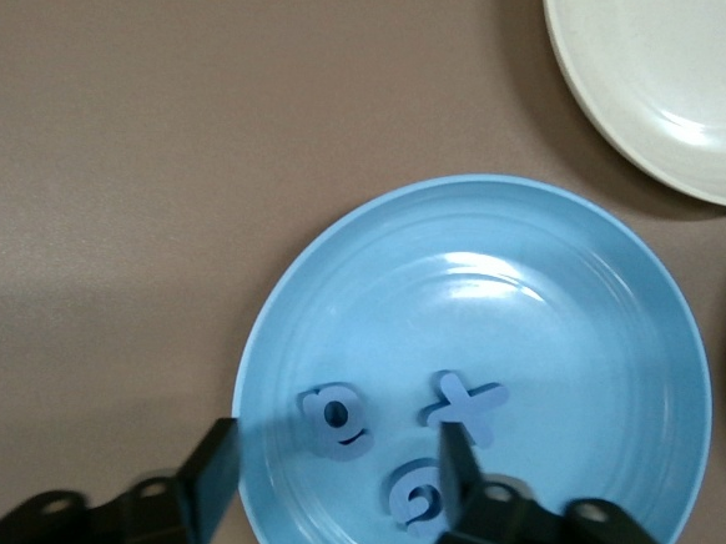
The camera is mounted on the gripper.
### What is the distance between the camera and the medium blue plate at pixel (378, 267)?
Its depth is about 0.205m.

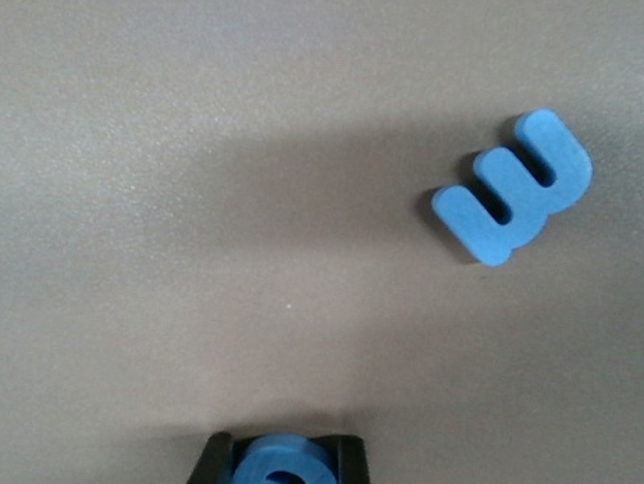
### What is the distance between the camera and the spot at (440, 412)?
Its depth is about 0.151m.

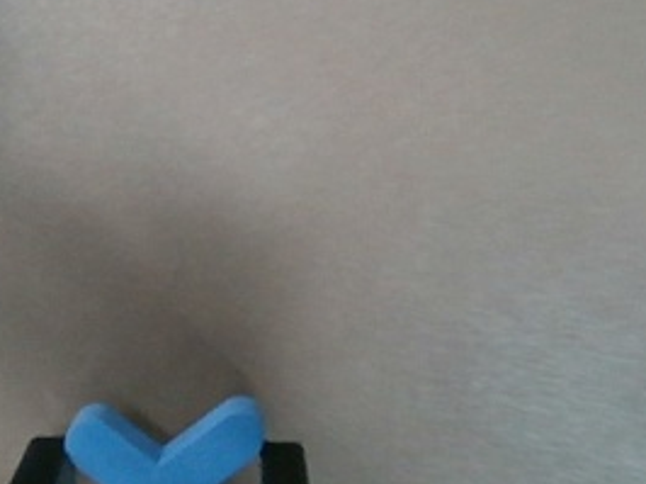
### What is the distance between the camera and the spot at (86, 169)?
Its depth is about 0.158m.

